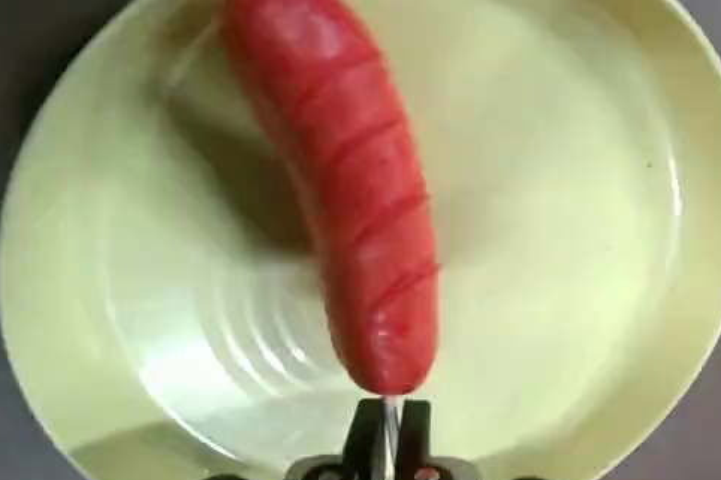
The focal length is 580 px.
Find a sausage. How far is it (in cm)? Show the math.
Location: (353, 166)
Opposite edges: (298, 193), (416, 149)
Span in pixels = √((416 - 298)² + (193 - 149)²) = 126 px
Real span ≈ 2.6 cm
Depth = focal length · real span / span in pixels = 580 · 2.6 / 126 = 12.0 cm
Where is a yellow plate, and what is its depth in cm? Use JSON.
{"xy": [578, 223], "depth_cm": 16.6}
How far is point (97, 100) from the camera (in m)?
0.120
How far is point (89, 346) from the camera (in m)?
0.148
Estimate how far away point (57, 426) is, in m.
0.143
